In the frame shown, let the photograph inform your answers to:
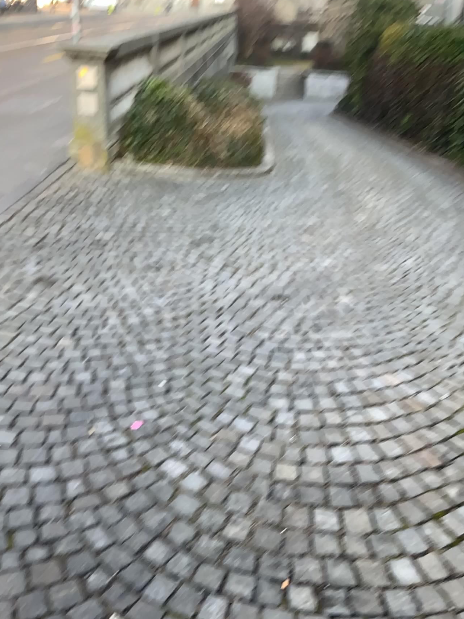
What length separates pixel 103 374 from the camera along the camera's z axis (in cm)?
255

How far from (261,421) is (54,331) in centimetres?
115

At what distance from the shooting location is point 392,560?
1.78 metres

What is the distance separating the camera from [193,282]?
11.2ft

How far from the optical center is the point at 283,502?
1968 mm

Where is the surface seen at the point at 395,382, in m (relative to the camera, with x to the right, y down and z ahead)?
(0.73, 0.33, 2.60)

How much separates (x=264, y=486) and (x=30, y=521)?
0.78 metres

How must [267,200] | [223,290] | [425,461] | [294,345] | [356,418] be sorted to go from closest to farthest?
1. [425,461]
2. [356,418]
3. [294,345]
4. [223,290]
5. [267,200]

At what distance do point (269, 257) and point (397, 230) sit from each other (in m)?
1.30

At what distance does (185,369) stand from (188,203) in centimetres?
226

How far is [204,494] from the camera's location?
198cm

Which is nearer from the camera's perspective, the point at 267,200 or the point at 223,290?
the point at 223,290

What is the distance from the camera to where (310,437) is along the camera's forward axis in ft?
7.41

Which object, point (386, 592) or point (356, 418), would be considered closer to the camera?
point (386, 592)

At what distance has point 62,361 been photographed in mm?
2614

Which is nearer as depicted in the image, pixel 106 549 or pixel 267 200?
pixel 106 549

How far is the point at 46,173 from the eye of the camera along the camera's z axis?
193 inches

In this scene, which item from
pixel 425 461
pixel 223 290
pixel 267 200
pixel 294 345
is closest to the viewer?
pixel 425 461

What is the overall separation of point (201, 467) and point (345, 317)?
1382 millimetres

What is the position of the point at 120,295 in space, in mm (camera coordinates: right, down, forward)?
(-618, -75, 3197)

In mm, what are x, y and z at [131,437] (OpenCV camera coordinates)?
(-387, 490, 2214)

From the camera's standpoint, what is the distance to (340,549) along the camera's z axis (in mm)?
1806

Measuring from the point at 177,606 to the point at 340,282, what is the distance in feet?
7.76
